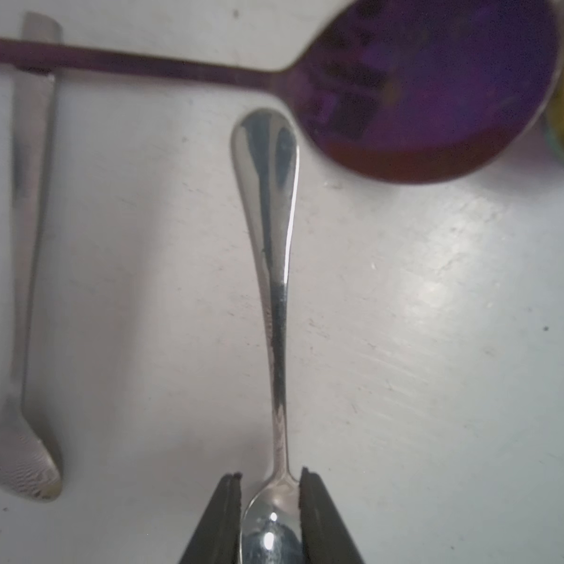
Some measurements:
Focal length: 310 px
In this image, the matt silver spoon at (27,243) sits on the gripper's left.
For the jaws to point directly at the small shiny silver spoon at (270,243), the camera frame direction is up.
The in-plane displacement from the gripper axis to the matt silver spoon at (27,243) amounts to 8 centimeters to the left and 6 centimeters up.
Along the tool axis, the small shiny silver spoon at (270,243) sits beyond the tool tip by 3 centimeters.
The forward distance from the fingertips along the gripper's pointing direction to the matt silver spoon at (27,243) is 4 centimeters.
